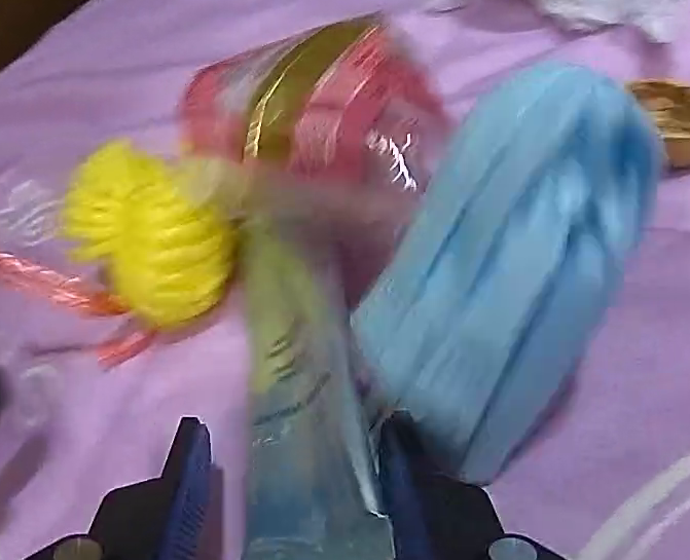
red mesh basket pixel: not in this picture
the point at x=470, y=312 depth from viewpoint: 10.0 cm
the point at x=645, y=177 depth from viewpoint: 9.5 cm
the pleated blue face mask near x=521, y=255 range from camera: 9.5 cm
